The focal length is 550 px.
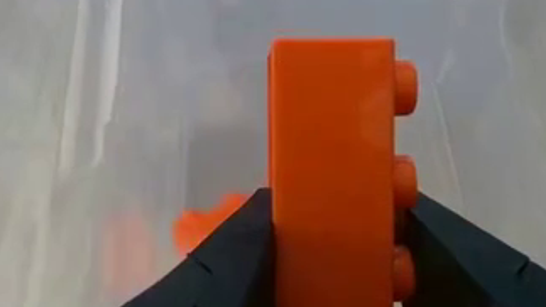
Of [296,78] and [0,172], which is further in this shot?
[0,172]

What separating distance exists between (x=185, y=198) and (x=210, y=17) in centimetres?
10.4

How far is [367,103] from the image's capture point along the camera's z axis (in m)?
0.09

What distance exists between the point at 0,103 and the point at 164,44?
8.1 centimetres

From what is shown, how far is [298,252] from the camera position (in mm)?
87

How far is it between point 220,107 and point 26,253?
103 mm

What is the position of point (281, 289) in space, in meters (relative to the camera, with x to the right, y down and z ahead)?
(0.001, 0.021, 0.088)

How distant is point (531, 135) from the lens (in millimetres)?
254

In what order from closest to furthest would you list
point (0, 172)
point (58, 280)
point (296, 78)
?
point (296, 78)
point (58, 280)
point (0, 172)

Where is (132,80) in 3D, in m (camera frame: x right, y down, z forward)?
(-0.067, -0.035, 0.262)

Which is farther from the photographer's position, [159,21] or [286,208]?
[159,21]

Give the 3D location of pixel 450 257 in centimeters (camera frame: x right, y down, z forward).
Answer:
(2.4, 1.4, 7.6)

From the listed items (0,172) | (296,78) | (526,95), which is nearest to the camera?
(296,78)

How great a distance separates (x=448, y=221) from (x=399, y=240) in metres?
0.01

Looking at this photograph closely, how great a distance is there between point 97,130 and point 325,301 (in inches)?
7.27

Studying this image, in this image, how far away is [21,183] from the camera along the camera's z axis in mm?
232

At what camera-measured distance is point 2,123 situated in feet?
0.81

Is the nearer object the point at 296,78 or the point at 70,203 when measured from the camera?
the point at 296,78

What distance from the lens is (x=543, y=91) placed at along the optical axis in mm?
267

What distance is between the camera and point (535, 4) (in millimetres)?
298

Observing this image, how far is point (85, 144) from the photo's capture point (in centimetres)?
24.3

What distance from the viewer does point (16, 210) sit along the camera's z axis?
0.742ft

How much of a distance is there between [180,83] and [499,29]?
0.558ft
